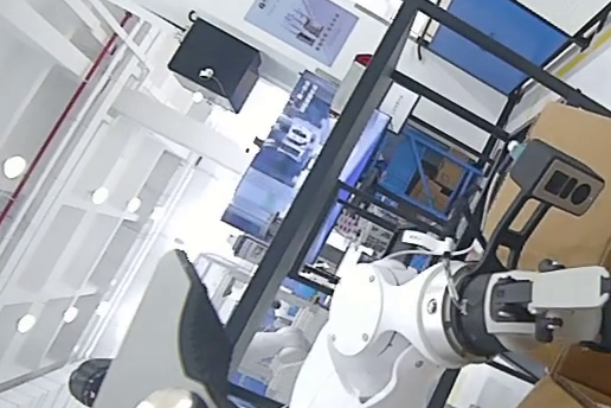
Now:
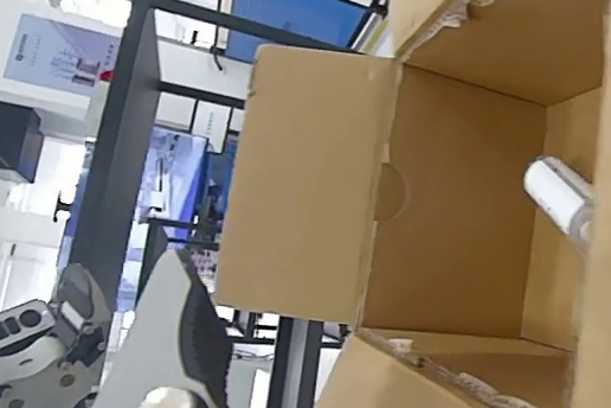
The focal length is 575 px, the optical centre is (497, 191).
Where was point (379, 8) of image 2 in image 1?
[580, 40]
